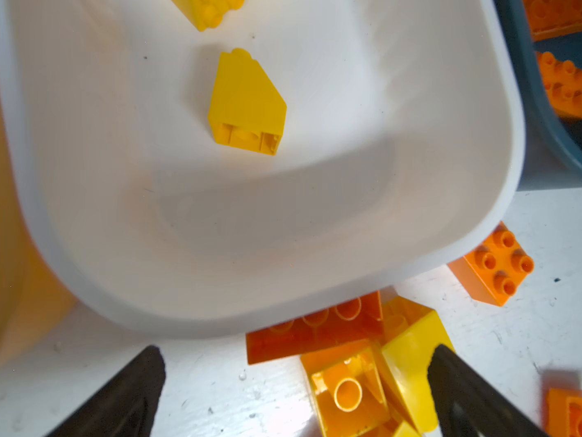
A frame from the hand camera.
(1) Suppose the arm on whichever side of the frame is closer handles the orange lego located at (491, 271). Is that the left-side arm?
Solution: no
(2) Of the two upright gridlines in a rule-of-thirds overlay, which one, left or right, is closer to the orange lego located at (491, 271)?
Solution: right
(3) Suppose the image is cut down the middle and the two halves trade places. Would the part of the white rounded-rectangle plastic tray located at (201, 239) then sit in the right-hand half?
Solution: yes
